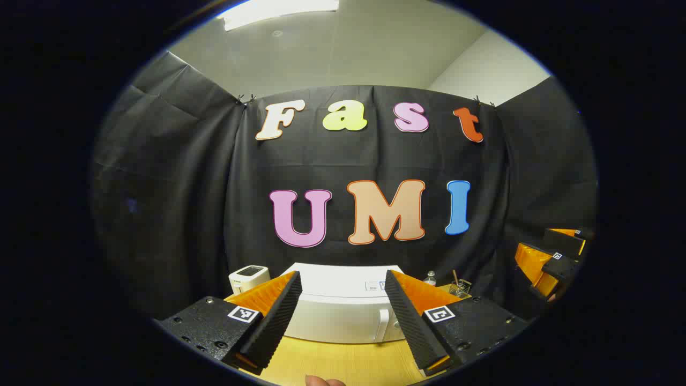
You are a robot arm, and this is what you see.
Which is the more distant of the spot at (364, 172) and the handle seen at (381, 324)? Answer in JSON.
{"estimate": "spot at (364, 172)"}
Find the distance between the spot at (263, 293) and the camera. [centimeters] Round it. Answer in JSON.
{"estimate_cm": 10}
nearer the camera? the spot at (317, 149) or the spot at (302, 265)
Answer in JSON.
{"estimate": "spot at (302, 265)"}
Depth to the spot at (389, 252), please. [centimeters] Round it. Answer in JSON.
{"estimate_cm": 68}
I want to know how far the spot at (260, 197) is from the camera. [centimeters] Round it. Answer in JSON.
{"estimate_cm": 76}
